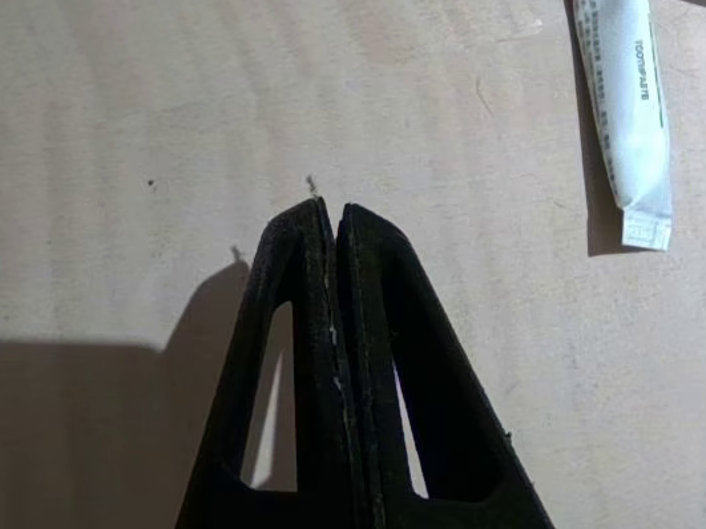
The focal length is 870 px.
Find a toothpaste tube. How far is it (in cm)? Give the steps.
Position in the image: (625, 81)
Endpoints: (586, 77), (657, 66)
Apparent size = √((657 - 586)² + (77 - 66)²) = 72 px
Actual size ≈ 1.3 cm
Depth = focal length × actual size / apparent size = 870 × 1.3 / 72 = 15.7 cm
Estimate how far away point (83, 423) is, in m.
0.153
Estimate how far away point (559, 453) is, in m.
0.165
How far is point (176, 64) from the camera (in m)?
0.167
